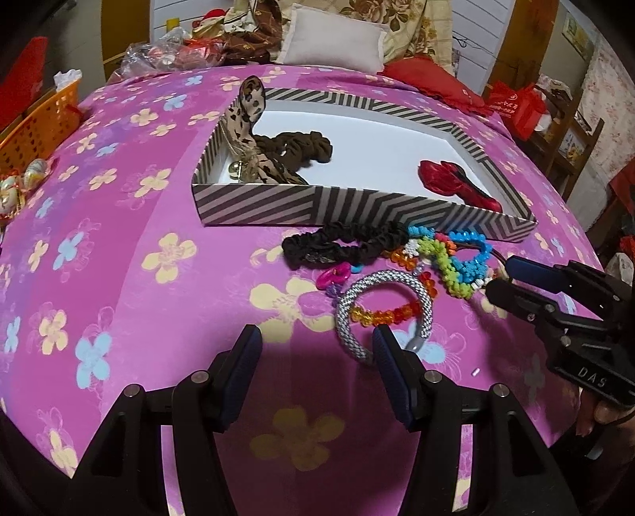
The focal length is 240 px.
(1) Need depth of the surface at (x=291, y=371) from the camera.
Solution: 4.6 inches
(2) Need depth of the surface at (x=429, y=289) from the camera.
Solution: 6.0 inches
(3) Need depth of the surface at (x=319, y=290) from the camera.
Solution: 5.7 inches
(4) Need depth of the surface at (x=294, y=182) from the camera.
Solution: 6.8 inches
